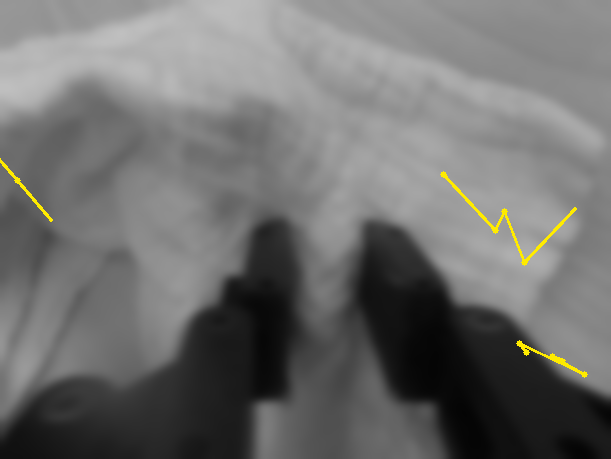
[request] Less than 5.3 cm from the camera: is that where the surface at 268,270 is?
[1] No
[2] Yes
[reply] [1]
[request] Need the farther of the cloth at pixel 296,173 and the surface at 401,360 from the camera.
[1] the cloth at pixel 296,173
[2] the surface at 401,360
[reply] [1]
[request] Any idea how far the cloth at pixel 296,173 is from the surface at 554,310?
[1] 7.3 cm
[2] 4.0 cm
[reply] [1]
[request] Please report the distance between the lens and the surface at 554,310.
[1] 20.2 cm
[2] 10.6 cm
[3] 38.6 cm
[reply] [2]
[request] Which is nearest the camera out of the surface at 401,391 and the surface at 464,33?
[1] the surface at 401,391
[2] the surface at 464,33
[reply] [1]
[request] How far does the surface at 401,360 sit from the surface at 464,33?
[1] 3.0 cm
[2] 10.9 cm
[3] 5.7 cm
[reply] [2]
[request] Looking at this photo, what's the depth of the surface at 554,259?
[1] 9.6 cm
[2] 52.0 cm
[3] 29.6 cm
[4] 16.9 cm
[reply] [1]
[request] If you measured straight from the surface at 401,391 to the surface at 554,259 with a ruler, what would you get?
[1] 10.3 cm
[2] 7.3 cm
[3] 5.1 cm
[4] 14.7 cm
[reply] [3]
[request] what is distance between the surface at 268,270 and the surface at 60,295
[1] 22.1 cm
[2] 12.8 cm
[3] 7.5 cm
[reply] [3]
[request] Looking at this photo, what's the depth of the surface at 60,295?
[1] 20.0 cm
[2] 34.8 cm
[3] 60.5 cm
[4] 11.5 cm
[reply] [4]
